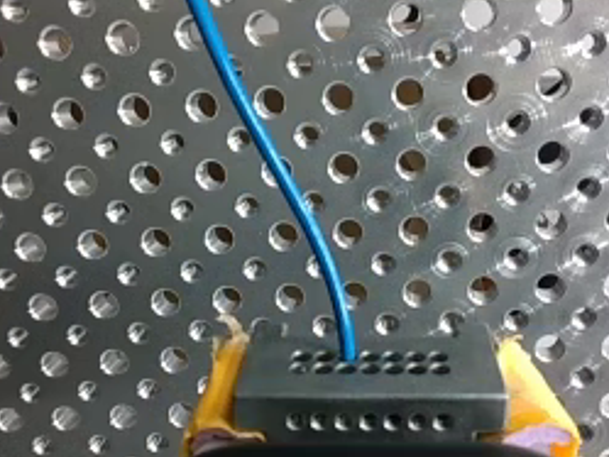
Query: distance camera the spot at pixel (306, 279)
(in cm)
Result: Estimated at 22.9 centimeters.
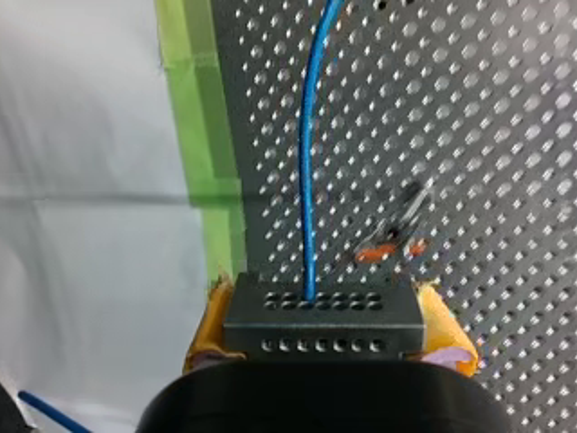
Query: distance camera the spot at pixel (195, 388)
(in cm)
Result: Estimated at 8.6 centimeters.
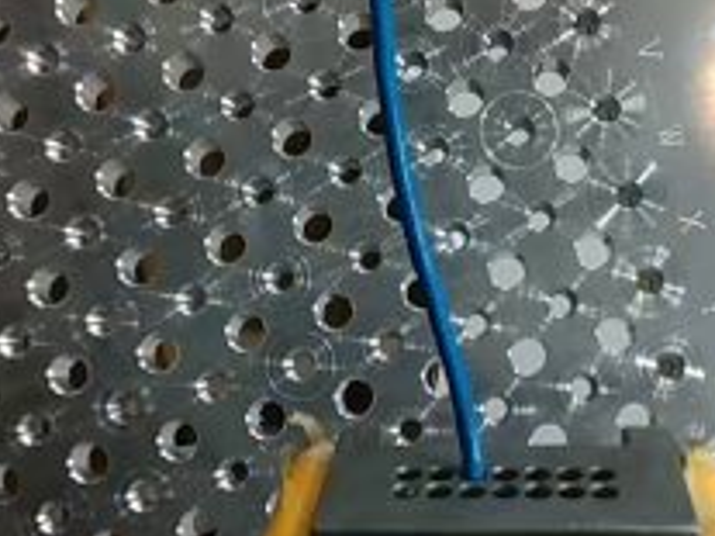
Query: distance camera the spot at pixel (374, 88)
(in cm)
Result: Estimated at 24.0 centimeters.
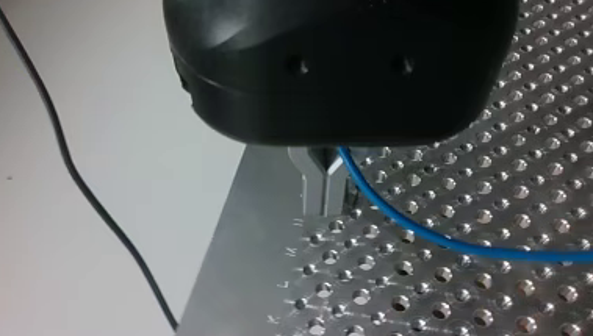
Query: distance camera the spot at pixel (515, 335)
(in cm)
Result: Estimated at 22.9 centimeters.
